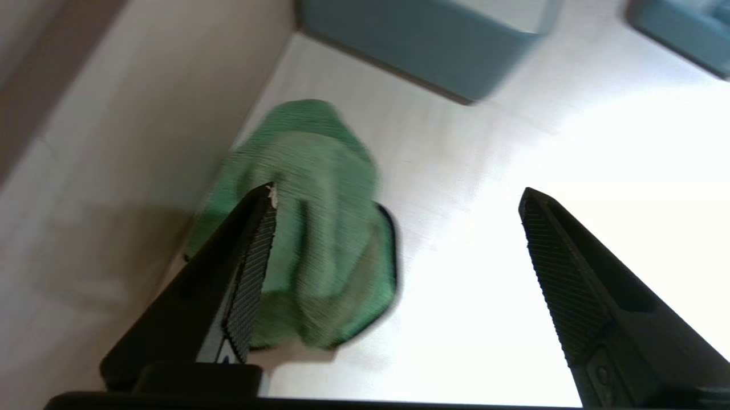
(1) Now determine: the cloth at pixel (x=311, y=228) or pixel (x=470, y=210), which is farther from the camera?
Solution: pixel (x=470, y=210)
(2) Tell me if pixel (x=532, y=86) is farther away than pixel (x=232, y=109).
Solution: yes
(3) Using depth, how far is pixel (x=89, y=292) from pixel (x=532, y=86)?
Solution: roughly 346 millimeters
(4) I'm trying to tell which is farther from the camera, pixel (x=89, y=292) or pixel (x=540, y=335).
Solution: pixel (x=540, y=335)
(5) In this picture, how far from the camera is pixel (x=89, y=86)?
Solution: roughly 130 millimeters
(6) What distance separates pixel (x=656, y=205) from the camera?
Solution: roughly 314 millimeters
